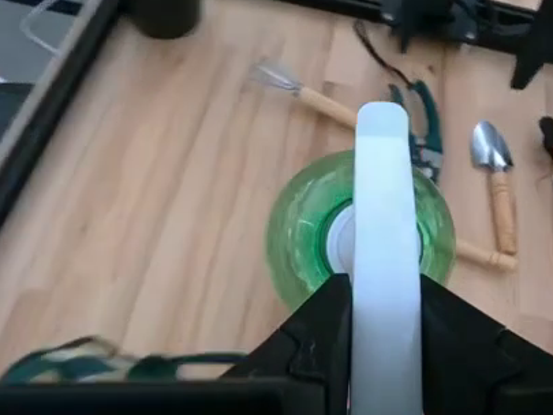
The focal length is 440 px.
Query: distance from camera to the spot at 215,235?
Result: I'd estimate 42.6 cm.
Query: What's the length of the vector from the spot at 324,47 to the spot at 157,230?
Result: Estimated: 29.9 cm.
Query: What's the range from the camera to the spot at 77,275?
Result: Somewhere near 40.6 cm.
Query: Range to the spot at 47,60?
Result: That's 163.3 cm.
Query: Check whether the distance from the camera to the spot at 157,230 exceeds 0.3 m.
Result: Yes.
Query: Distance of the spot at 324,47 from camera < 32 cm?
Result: No.
